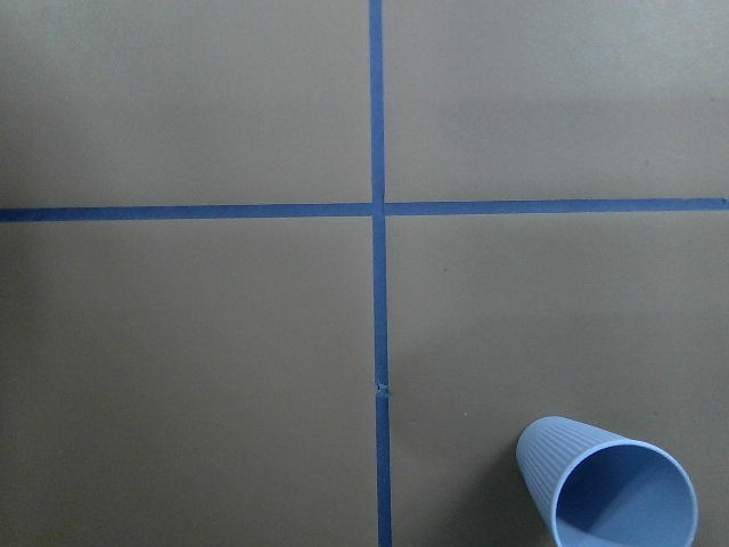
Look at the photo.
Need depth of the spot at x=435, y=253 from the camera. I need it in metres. about 0.406 metres
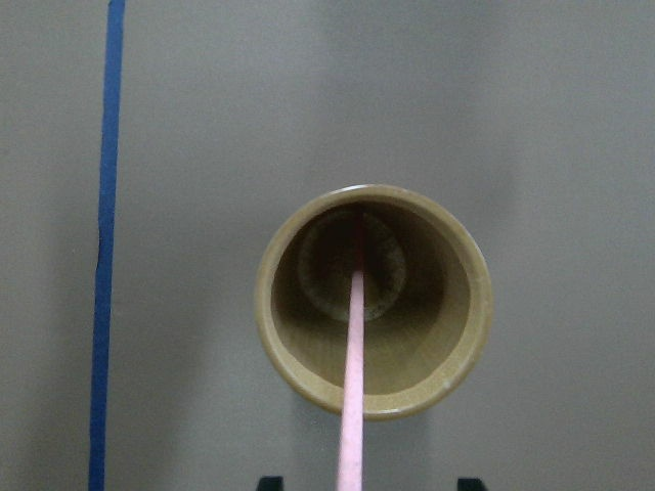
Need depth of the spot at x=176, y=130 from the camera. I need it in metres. about 0.286 metres
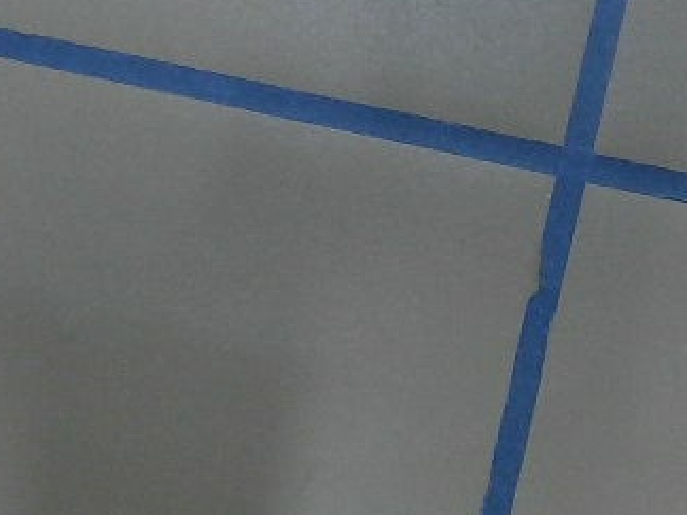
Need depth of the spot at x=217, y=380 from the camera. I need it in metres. about 0.329 metres
